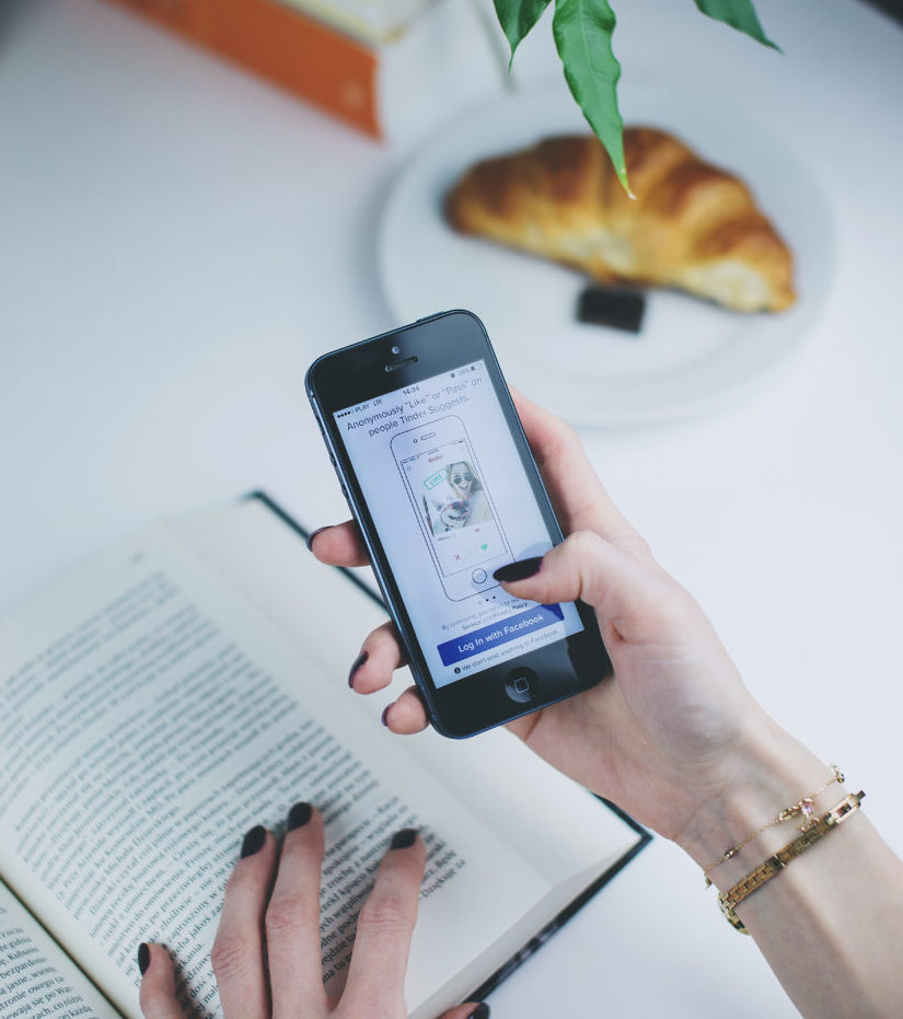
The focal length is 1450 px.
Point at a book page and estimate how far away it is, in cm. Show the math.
Position in the image: (450, 762)
Edges: (207, 512), (601, 870)
Span in pixels = sqrt((601 - 207)^2 + (870 - 512)^2) = 532 px
True span ≈ 18.1 cm
Depth = focal length * true span / span in pixels = 1450 * 18.1 / 532 = 49.3 cm
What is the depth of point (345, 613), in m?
0.521
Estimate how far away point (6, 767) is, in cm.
48.4
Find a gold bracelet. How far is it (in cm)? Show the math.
Position in the image: (786, 857)
Edges: (722, 912), (861, 791)
Span in pixels = sqrt((861 - 722)^2 + (912 - 791)^2) = 184 px
True span ≈ 5.7 cm
Depth = focal length * true span / span in pixels = 1450 * 5.7 / 184 = 44.9 cm
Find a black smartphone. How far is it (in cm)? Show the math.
Position in the image: (453, 521)
Edges: (388, 334), (519, 715)
Span in pixels = sqrt((519 - 388)^2 + (715 - 334)^2) = 403 px
True span ≈ 12.9 cm
Depth = focal length * true span / span in pixels = 1450 * 12.9 / 403 = 46.4 cm
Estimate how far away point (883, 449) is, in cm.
55.0
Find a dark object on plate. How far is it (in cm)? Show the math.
Position in the image: (612, 308)
Edges: (577, 302), (644, 311)
Span in pixels = sqrt((644 - 577)^2 + (311 - 302)^2) = 68 px
True span ≈ 2.6 cm
Depth = focal length * true span / span in pixels = 1450 * 2.6 / 68 = 55.4 cm
